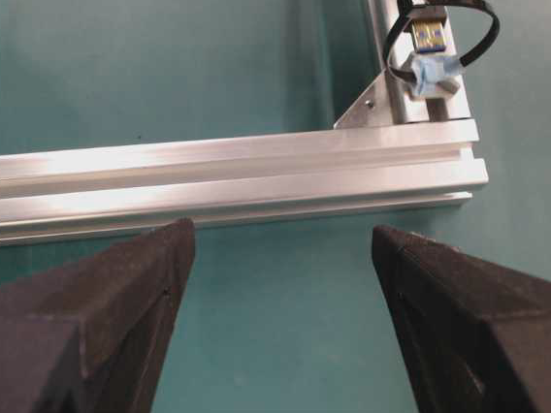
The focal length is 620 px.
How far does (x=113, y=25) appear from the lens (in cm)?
30.1

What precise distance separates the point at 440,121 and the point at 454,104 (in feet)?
0.034

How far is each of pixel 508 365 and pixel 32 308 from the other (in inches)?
2.81

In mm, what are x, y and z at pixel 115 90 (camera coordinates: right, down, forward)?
(-75, -54, 289)

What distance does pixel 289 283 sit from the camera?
0.268 m

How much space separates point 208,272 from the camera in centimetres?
26.6

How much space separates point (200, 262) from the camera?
0.267 meters

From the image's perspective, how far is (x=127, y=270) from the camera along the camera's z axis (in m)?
0.115

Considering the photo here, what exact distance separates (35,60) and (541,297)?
260 millimetres

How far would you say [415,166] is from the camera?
0.258 metres

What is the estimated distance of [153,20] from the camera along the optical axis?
0.995 ft

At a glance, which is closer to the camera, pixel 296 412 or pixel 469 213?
pixel 296 412

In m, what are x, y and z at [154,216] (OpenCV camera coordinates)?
(-0.049, 0.004, 0.250)

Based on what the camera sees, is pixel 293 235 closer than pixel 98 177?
No

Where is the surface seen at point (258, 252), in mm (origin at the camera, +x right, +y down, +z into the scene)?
(-7, 20, 271)

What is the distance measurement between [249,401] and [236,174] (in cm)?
9.4

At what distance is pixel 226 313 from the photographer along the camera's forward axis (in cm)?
26.1

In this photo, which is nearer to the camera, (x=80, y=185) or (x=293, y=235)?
(x=80, y=185)

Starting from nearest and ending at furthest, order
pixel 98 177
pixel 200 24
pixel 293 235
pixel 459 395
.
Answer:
pixel 459 395 < pixel 98 177 < pixel 293 235 < pixel 200 24

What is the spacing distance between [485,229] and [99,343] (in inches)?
8.84

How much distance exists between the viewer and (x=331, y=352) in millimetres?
260

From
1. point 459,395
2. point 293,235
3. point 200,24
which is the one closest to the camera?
point 459,395

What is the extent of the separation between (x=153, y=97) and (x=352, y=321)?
0.451 feet
